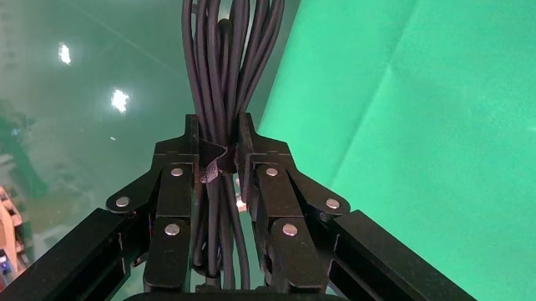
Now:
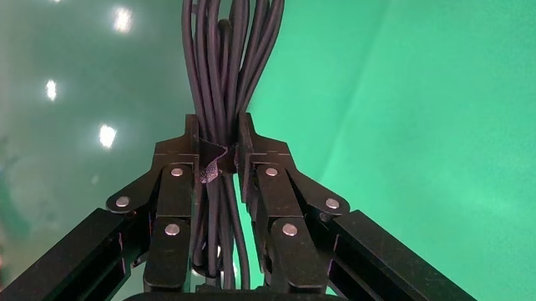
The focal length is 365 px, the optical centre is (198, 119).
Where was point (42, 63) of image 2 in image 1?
[57, 26]
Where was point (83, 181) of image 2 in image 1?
[98, 144]
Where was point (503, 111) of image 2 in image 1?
out of view
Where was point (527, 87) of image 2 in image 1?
out of view
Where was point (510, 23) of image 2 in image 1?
out of view
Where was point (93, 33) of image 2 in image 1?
out of view
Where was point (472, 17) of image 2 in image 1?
out of view
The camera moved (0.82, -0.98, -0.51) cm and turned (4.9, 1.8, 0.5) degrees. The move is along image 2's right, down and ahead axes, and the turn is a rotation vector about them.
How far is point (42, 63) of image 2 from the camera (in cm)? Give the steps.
Same point in image 1: (57, 26)
Lens distortion: small
Corrected for the turn = (57, 26) rotated by (-4.9, -1.8, -0.5) degrees = (46, 59)
Shift in x = 46 - 42 = 4 px, too small to triangulate
Estimated depth ~ 81.9 cm
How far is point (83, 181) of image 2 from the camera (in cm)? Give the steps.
Same point in image 1: (98, 144)
Lens distortion: small
Corrected for the turn = (98, 144) rotated by (-4.9, -1.8, -0.5) degrees = (85, 177)
Shift in y = 177 - 181 = -4 px, too small to triangulate
Estimated depth ~ 80.1 cm
